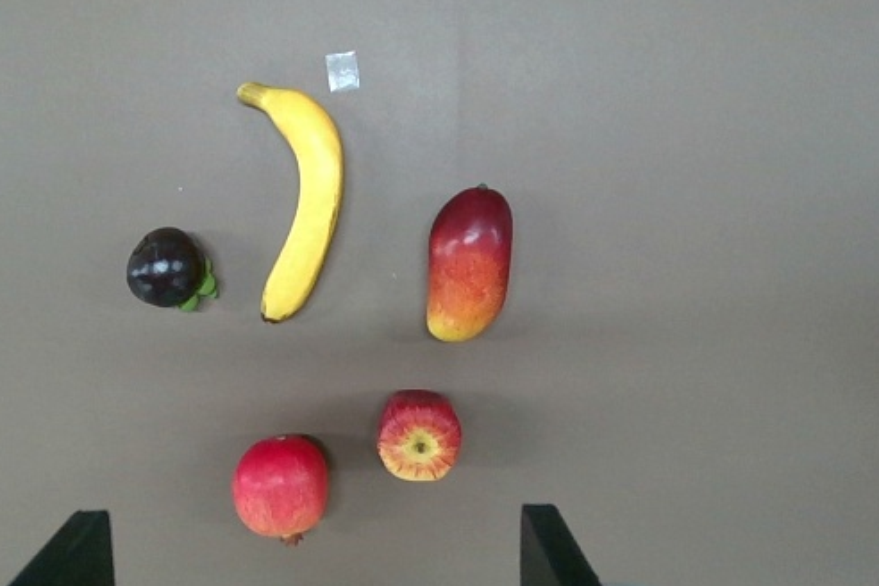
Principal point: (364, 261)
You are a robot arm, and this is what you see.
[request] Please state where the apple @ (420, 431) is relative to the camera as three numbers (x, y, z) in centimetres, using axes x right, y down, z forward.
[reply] (4.2, 12.8, 52.3)
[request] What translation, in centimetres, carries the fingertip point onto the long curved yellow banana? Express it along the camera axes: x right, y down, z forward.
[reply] (-4.4, -17.7, 36.8)
